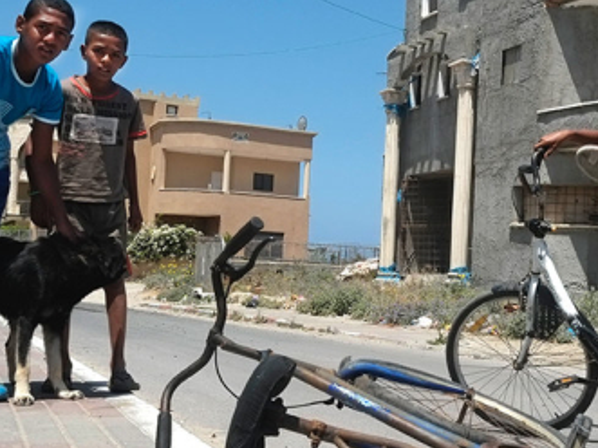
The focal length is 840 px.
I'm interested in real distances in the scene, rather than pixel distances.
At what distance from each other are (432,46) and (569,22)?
4.81 m

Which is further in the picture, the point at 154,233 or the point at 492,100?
the point at 154,233

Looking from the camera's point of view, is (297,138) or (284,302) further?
(297,138)

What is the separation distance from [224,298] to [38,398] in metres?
2.45

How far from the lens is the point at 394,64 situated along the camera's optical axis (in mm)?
24974

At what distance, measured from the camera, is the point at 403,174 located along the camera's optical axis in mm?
24428

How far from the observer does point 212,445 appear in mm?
3990

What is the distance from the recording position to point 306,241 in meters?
48.7

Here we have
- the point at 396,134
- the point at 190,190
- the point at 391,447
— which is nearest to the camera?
the point at 391,447

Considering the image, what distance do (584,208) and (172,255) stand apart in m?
16.3

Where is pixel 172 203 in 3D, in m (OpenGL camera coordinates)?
(-6.75, 1.07, -45.85)

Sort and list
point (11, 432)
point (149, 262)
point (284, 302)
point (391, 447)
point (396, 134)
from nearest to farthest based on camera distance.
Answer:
point (391, 447) < point (11, 432) < point (284, 302) < point (396, 134) < point (149, 262)

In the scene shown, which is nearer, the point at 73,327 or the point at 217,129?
the point at 73,327

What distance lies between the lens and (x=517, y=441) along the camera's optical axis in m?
2.25

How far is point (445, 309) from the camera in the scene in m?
15.4

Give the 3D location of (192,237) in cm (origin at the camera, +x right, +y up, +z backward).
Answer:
(-393, -53, -3156)

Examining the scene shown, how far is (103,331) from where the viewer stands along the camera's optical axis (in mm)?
11366

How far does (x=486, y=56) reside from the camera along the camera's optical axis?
20.9 metres

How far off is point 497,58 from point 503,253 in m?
4.81

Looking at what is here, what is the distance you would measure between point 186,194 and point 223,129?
4.77 metres

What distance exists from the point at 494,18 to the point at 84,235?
697 inches

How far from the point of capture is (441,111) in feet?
74.7

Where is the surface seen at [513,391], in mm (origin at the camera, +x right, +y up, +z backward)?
(1254, -974, -4805)
